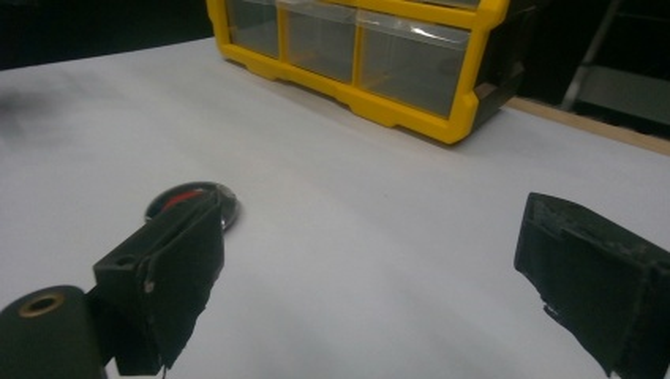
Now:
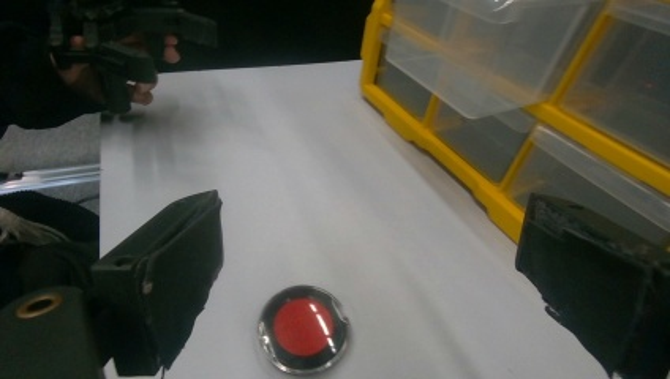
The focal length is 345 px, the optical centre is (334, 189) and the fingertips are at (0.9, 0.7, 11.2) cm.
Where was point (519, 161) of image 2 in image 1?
[357, 52]
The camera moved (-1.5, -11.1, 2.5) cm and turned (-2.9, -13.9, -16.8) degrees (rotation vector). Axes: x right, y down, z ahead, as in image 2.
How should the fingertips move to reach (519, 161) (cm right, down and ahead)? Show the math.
In image 1: (357, 52)
Lens distortion: small
With the camera's turn undone = (357, 52) rotated by (2.9, 13.9, 16.8) degrees = (490, 49)
Parallax in y = 49 - 161 = -112 px
Pixels from centre = 49 - 189 = -140 px
Depth = (focal length * move down - pixels from centre * move ahead) / parallax = (345 * (-11.1) - (-140) * 2.5) / (-112) = (-3829.5 - (-350)) / (-112) = -3479.5 / (-112) = 31.1 cm
Right of the camera = (x - centre x) * depth / focal length = (519 - 334) * 31.1 / 345 = 16.7 cm
Down from the camera = (y - centre y) * depth / focal length = (161 - 189) * 31.1 / 345 = -2.5 cm
From the fingertips = (right, down, depth) - fingertips = (16.7, -2.5, 31.1) - (0.9, 0.7, 11.2) = (15.8, -3.2, 19.9) cm
Would the fingertips close on that exact spot? no
